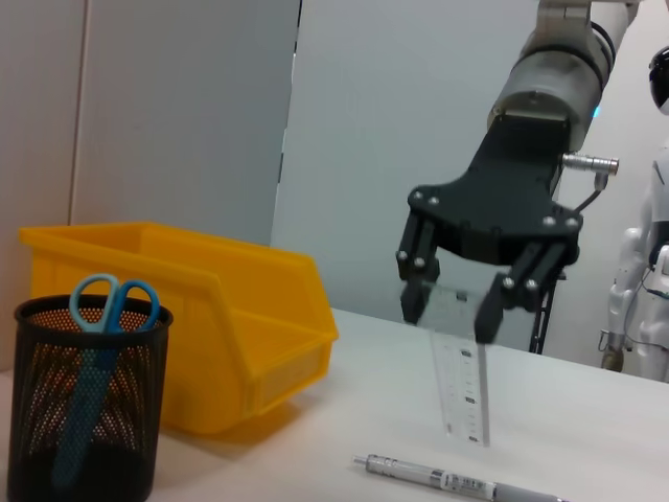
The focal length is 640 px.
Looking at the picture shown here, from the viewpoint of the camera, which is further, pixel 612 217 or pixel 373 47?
pixel 612 217

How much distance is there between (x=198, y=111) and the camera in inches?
27.99

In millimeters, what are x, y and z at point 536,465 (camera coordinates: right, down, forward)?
(157, 160, 482)

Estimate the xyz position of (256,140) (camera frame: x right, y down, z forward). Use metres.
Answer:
(-0.094, -0.151, 0.851)

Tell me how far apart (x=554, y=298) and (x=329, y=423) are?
7.297 feet

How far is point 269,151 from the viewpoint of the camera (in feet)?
2.92

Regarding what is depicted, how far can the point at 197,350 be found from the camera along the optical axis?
0.43m

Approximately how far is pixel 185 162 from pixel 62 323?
13.87 inches

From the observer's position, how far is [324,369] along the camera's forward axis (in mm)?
523

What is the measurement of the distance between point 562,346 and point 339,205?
1.90 m

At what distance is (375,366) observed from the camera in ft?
2.17

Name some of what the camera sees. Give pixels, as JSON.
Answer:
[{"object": "clear ruler", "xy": [460, 369]}]

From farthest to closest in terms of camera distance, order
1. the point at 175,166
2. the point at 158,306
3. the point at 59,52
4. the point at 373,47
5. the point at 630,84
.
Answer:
the point at 630,84
the point at 373,47
the point at 175,166
the point at 59,52
the point at 158,306

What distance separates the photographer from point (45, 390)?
12.84 inches

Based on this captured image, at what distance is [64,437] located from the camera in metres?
0.33

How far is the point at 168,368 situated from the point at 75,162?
8.67 inches

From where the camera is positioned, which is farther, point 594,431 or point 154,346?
point 594,431

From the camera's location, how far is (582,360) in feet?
8.21
